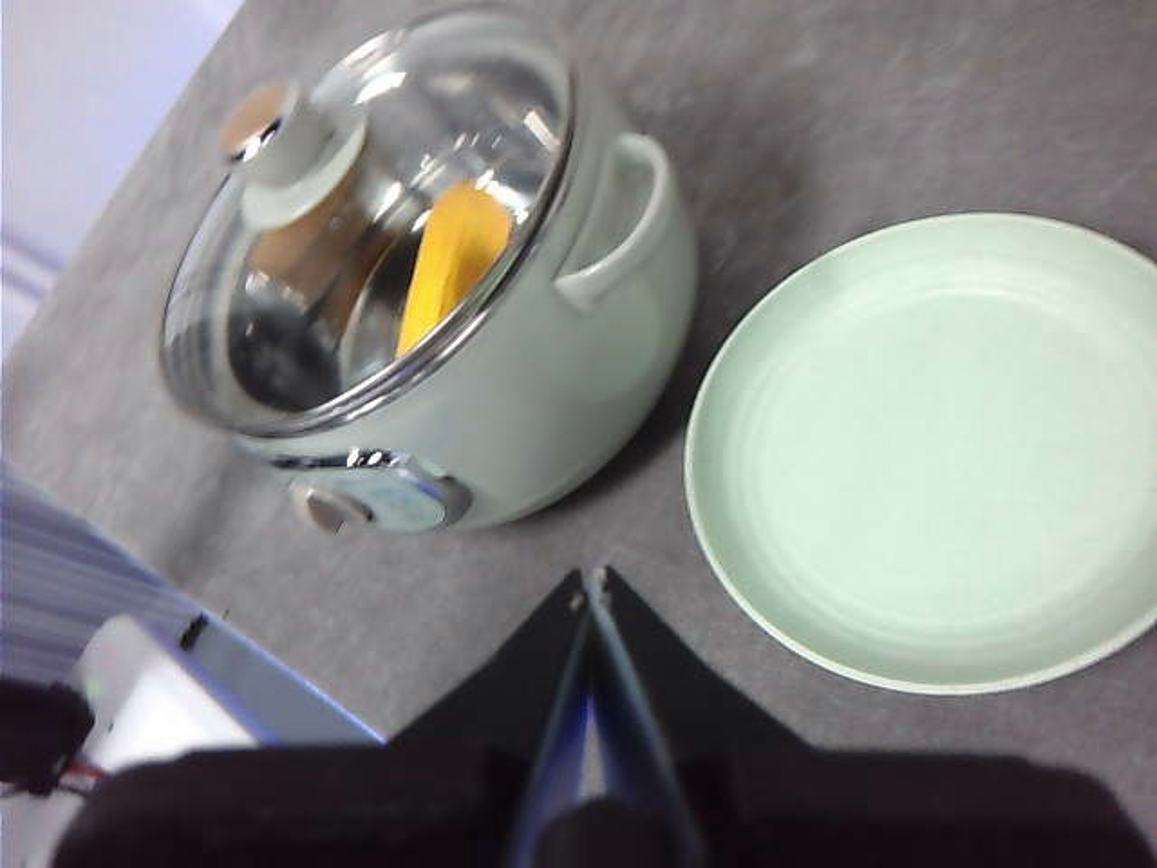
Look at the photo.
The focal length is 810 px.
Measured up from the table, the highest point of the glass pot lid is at 0.195 m.
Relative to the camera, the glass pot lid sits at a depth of 0.484 m.
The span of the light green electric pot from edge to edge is 0.216 m.
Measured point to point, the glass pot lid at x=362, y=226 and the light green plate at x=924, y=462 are 0.338 m apart.
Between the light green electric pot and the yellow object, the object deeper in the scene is the yellow object.
